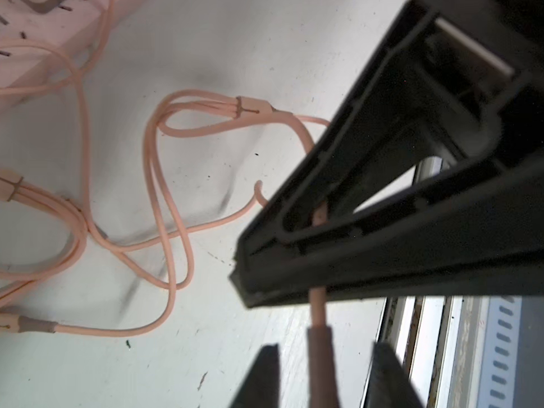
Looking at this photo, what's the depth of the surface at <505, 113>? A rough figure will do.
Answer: 0.06 m
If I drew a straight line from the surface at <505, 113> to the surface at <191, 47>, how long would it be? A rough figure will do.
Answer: 0.27 m
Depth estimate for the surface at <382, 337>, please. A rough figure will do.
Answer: 0.31 m
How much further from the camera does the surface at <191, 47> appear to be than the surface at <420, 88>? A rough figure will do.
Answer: 0.20 m
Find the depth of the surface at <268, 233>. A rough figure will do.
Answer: 0.10 m
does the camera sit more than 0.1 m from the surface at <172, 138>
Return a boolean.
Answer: true
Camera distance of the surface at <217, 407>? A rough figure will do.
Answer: 0.27 m
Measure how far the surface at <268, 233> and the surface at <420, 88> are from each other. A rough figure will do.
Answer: 0.05 m
